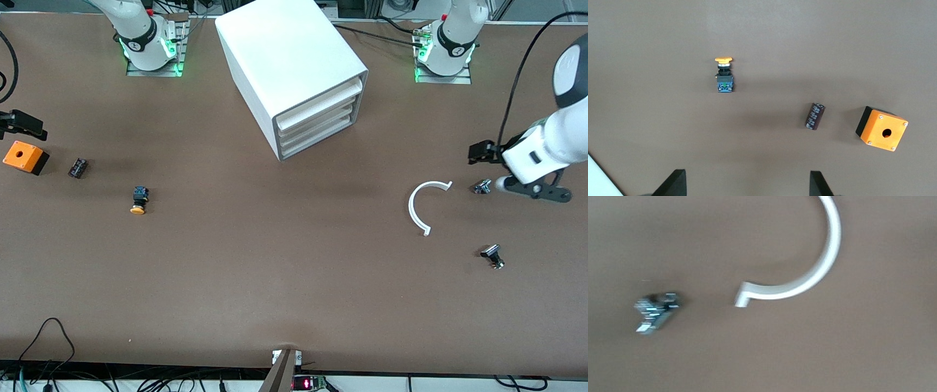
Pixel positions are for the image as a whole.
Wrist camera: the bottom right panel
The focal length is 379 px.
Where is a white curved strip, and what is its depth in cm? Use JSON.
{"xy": [834, 233], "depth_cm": 44.7}
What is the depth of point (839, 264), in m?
0.477
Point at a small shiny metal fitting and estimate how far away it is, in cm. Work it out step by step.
Location: (657, 311)
Edge pixels: (657, 294), (659, 327)
Apparent span = sqrt((659 - 657)^2 + (327 - 294)^2) = 33 px
Actual span: about 4.1 cm
Depth = focal length * actual span / apparent span = 379 * 4.1 / 33 = 47.1 cm
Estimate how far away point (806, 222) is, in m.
0.456
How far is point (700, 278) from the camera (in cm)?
46.6
